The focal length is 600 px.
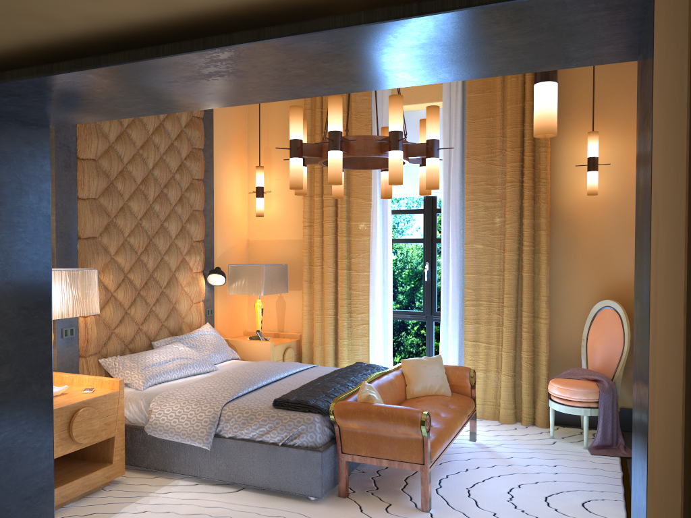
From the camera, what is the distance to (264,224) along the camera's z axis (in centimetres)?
655

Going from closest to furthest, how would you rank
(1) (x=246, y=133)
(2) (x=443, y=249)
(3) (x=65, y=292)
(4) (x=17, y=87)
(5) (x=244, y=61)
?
(5) (x=244, y=61), (4) (x=17, y=87), (3) (x=65, y=292), (2) (x=443, y=249), (1) (x=246, y=133)

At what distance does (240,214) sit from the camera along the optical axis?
6.50 m

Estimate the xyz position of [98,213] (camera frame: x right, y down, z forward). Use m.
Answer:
(-1.87, -0.44, 4.51)

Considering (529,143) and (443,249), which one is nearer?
(529,143)

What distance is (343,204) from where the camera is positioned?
5950 mm

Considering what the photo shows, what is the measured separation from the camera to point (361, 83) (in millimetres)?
2058

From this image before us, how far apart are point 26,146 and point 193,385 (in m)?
2.19

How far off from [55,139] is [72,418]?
1.96 metres

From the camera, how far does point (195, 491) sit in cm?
383

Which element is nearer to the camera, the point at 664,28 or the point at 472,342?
the point at 664,28

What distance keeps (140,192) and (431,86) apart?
2.89 meters

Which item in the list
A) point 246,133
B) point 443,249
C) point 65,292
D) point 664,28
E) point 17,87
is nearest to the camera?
point 664,28

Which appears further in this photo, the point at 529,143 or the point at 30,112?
the point at 529,143

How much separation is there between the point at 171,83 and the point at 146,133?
3.16 meters

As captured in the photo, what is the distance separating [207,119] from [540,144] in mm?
3135

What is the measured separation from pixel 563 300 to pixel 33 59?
4591mm

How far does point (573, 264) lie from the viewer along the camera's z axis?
533 centimetres

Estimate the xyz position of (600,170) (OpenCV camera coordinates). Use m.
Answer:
(2.23, -0.88, 5.23)

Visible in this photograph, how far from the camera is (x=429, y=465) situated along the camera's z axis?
3.53 metres

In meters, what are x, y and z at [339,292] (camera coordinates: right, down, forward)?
(-0.06, 0.21, 5.98)

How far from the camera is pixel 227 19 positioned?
5.67ft

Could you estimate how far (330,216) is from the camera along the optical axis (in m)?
5.99
